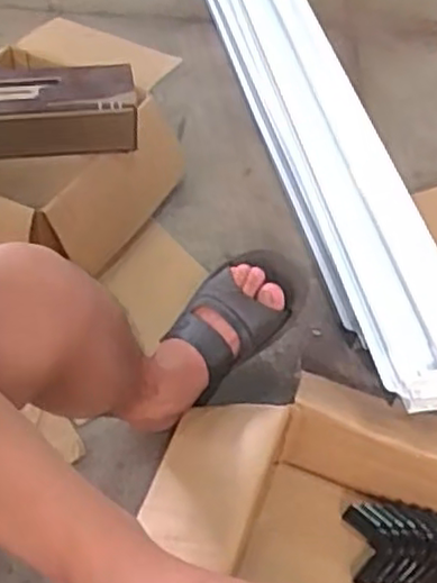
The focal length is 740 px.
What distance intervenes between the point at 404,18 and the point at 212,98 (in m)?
0.48

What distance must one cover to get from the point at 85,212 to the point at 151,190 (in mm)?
109

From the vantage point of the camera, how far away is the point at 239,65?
4.934ft

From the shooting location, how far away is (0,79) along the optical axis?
106.0cm

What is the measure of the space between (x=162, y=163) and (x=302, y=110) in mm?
332

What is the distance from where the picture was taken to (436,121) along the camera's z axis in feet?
4.58

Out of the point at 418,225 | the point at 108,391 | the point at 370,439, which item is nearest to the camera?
the point at 108,391

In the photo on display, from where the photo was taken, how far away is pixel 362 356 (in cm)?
103.8

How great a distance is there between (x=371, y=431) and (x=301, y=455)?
0.368 ft

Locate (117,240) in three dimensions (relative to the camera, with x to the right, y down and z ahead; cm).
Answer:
(-16.2, -8.1, 116.3)

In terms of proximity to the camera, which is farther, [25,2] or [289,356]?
[25,2]

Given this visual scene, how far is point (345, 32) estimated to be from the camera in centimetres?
160.9

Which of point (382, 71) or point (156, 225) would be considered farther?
point (382, 71)

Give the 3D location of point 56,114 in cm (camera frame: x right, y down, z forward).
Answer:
(-23.3, -25.6, 104.1)

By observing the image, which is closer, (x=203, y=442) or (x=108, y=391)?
(x=108, y=391)

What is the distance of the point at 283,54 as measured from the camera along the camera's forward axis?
58.98 inches

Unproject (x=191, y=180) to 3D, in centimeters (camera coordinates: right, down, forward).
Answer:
(-4.8, -19.1, 126.6)

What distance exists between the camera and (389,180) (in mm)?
1162

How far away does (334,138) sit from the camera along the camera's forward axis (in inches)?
50.94

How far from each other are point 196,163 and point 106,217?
0.745 feet

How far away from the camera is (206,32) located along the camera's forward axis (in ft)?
5.12

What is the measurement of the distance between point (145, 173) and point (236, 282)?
34.1 centimetres

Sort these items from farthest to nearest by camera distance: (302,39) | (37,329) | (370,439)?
(302,39) > (370,439) > (37,329)
